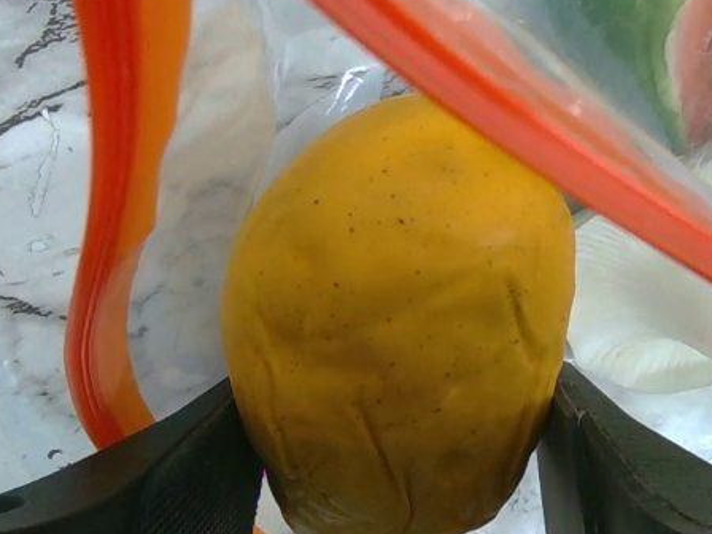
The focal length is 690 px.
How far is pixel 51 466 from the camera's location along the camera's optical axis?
157 millimetres

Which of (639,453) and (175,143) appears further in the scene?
(175,143)

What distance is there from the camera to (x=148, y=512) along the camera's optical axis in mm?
81

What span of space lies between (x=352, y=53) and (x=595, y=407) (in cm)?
8.8

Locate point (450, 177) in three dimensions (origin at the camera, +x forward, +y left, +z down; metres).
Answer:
(0.097, -0.013, -0.013)

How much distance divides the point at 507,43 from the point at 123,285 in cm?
9.9

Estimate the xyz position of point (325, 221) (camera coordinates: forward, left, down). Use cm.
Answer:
(9.8, 0.4, -0.6)

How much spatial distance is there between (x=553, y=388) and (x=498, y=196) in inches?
1.50

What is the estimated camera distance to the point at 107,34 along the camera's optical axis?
0.133m

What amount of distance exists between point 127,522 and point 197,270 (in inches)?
3.21

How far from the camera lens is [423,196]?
0.096 metres

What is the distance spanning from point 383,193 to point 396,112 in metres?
0.014

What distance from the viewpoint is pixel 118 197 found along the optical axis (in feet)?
0.469

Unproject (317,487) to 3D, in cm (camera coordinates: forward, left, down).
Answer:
(11.1, 0.6, 3.5)

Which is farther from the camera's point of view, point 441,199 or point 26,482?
point 26,482

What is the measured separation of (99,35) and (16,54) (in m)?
0.014

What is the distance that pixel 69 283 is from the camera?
14.5 cm

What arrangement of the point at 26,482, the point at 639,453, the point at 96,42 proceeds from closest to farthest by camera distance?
the point at 639,453, the point at 96,42, the point at 26,482

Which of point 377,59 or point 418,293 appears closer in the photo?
point 418,293

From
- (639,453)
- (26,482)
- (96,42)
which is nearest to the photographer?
(639,453)

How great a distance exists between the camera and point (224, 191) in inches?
5.87

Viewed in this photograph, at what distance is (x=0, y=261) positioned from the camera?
14.0 cm

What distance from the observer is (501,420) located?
10.5 centimetres
